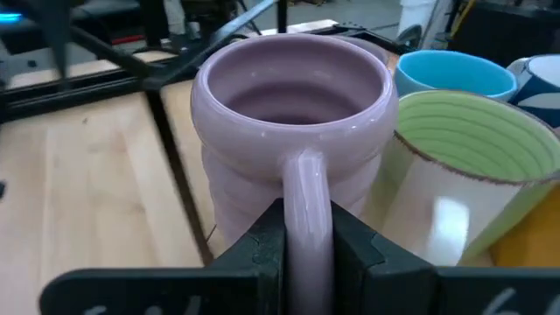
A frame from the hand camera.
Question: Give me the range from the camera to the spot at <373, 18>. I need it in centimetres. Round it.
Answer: 375 cm

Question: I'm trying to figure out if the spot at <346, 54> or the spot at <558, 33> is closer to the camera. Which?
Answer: the spot at <346, 54>

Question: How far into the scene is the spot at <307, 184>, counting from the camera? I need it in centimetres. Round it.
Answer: 8 cm

